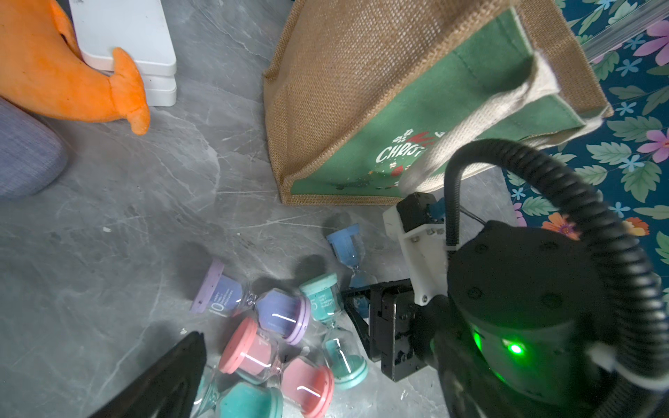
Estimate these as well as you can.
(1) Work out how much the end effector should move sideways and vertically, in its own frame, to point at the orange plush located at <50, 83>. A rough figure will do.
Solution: Move 20 cm to the left and 9 cm up.
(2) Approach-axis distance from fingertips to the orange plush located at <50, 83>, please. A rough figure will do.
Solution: Still 13 cm.
